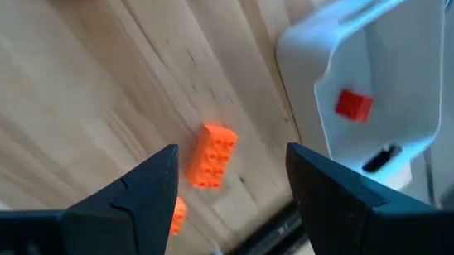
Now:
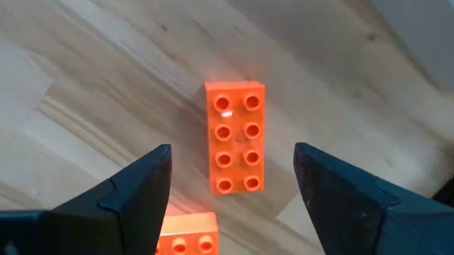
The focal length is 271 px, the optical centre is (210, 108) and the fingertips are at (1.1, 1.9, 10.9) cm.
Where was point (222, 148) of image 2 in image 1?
[208, 164]
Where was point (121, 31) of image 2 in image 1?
[170, 83]
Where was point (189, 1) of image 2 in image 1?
[211, 76]
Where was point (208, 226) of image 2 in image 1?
[181, 206]
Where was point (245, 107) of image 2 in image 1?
[227, 146]
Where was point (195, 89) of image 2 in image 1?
[198, 126]
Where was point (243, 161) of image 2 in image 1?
[215, 173]
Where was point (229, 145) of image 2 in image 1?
[212, 163]
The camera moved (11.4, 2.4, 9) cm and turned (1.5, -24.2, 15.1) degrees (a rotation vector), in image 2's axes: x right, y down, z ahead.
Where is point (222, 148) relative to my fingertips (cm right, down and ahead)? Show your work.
Match in image 1: (208, 164)
Lens distortion: small
With the camera's turn undone = (208, 164) rotated by (-1.5, 24.2, -15.1) degrees = (347, 160)
Disparity in x = 347 − 222 = 125 px
Pixels from centre = 347 − 210 = 137 px
Depth = (focal length × move right − pixels from centre × move ahead) / disparity = (271 × 11.4 − 137 × 9) / 125 = (3089.4 − 1233) / 125 = 1856.4 / 125 = 14.9 cm
Right of the camera = (x − centre x) × depth / focal length = (222 − 210) × 14.9 / 271 = 0.7 cm
Down from the camera = (y − centre y) × depth / focal length = (148 − 108) × 14.9 / 271 = 2.2 cm
Offset = (right, down, depth) − fingertips = (0.7, 2.2, 14.9) − (1.1, 1.9, 10.9) = (-0.4, 0.3, 4.0) cm
Between the fingers? no
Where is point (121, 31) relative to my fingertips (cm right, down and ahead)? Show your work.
Match in image 1: (170, 83)
Lens distortion: small
With the camera's turn undone = (170, 83) rotated by (-1.5, 24.2, -15.1) degrees = (281, 86)
Disparity in x = 281 − 121 = 160 px
Pixels from centre = 281 − 210 = 71 px
Depth = (focal length × move right − pixels from centre × move ahead) / disparity = (271 × 11.4 − 71 × 9) / 160 = (3089.4 − 639) / 160 = 2450.4 / 160 = 15.3 cm
Right of the camera = (x − centre x) × depth / focal length = (121 − 210) × 15.3 / 271 = -5.0 cm
Down from the camera = (y − centre y) × depth / focal length = (31 − 108) × 15.3 / 271 = -4.3 cm
Offset = (right, down, depth) − fingertips = (-5.0, -4.3, 15.3) − (1.1, 1.9, 10.9) = (-6.1, -6.2, 4.4) cm
Between the fingers? no
